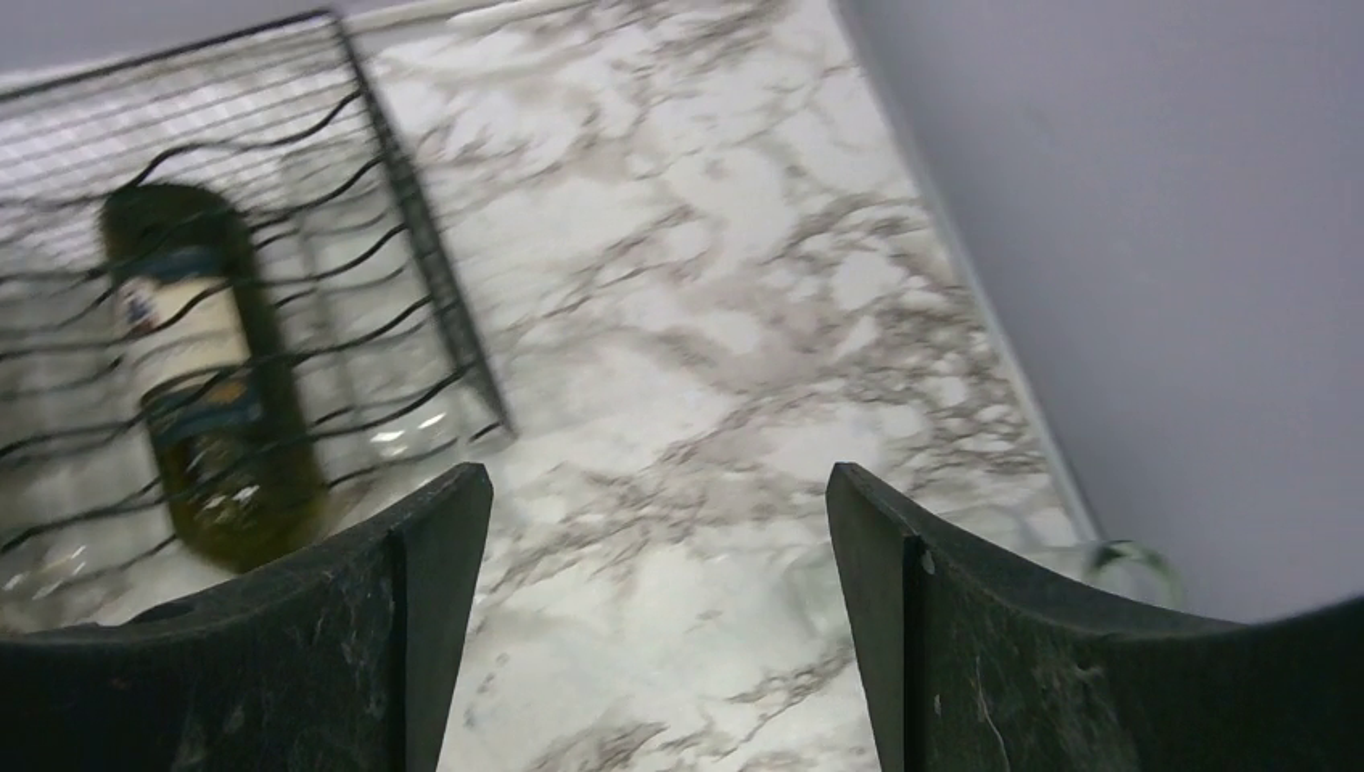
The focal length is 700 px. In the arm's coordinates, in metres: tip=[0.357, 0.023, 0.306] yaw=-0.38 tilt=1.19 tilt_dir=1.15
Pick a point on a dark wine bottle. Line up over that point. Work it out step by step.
Dark wine bottle: pixel (243, 483)
Spot straight below the gripper: (634, 568)
Offset right in the picture ≈ -0.194 m
Offset up in the picture ≈ 0.036 m
Picture right, in the arm's axes = (cos(yaw), sin(yaw)) = (cos(-0.38), sin(-0.38)) = (0.929, -0.371)
Picture up, in the arm's axes = (-sin(yaw), cos(yaw)) = (0.371, 0.929)
Move = offset right * picture right + offset up * picture up = -0.194 * (0.929, -0.371) + 0.036 * (0.371, 0.929) = (-0.167, 0.105) m
Target = tip + move = (0.357, 0.023) + (-0.167, 0.105) = (0.190, 0.128) m
Length of the move = sqrt((-0.167)^2 + 0.105^2) = 0.197 m
Lined up already (within 0.02 m)? 0.197 >= 0.02, so no
